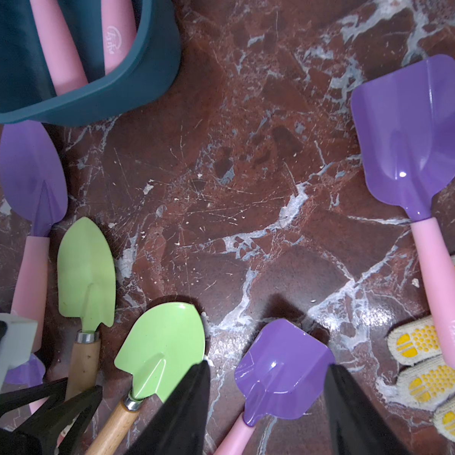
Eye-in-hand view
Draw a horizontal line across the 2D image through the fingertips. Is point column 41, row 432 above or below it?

below

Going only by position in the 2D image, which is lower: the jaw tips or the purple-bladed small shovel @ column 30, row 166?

the jaw tips

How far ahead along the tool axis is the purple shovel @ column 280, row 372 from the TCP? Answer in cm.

8.7 centimeters

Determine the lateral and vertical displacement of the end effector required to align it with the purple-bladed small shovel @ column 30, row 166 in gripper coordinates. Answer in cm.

left 22.5 centimeters, up 2.9 centimeters

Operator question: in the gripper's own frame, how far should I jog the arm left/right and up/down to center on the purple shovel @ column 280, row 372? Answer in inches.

right 0.4 inches, down 4.7 inches

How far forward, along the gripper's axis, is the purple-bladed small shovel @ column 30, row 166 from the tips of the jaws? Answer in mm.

176 millimeters

